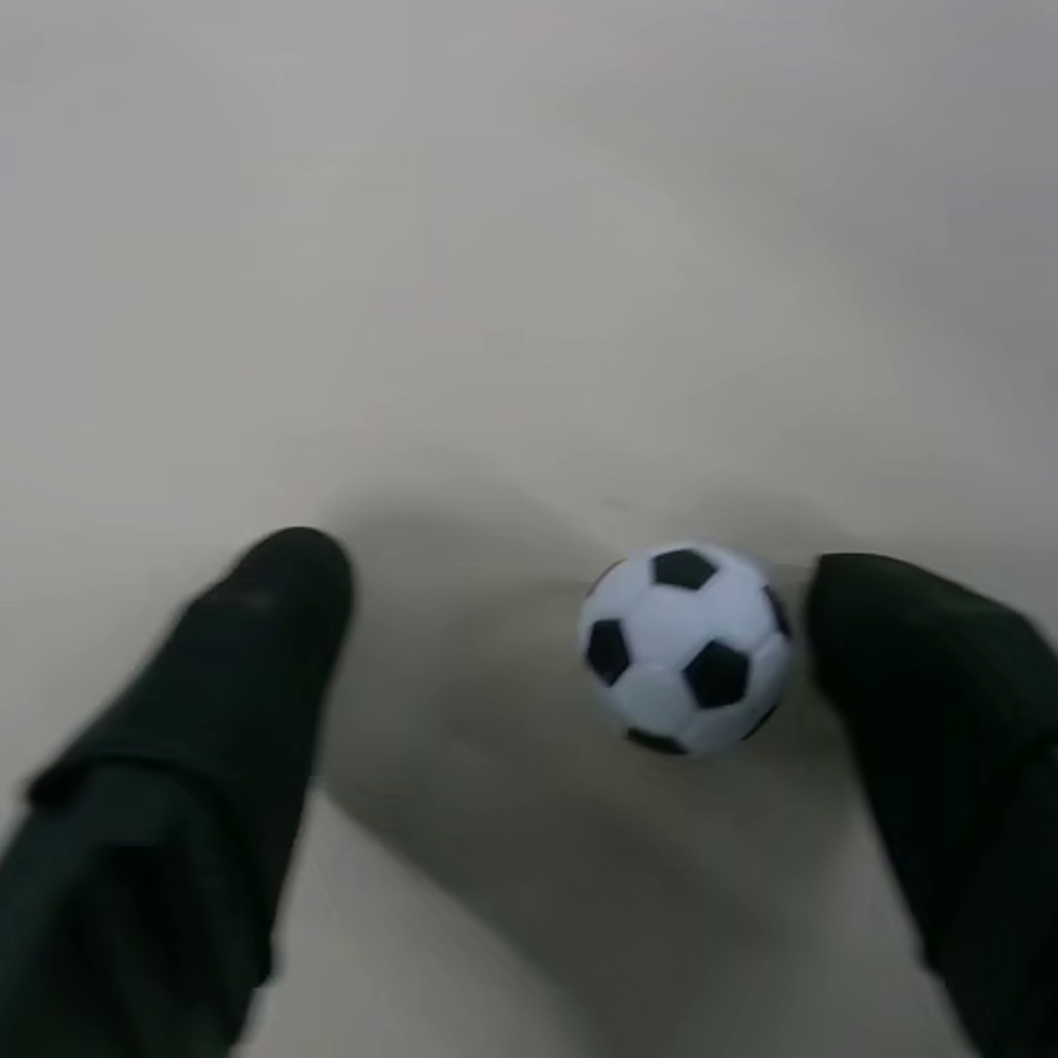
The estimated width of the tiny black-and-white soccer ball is 1.9 cm.
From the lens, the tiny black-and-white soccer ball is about 8.2 cm away.
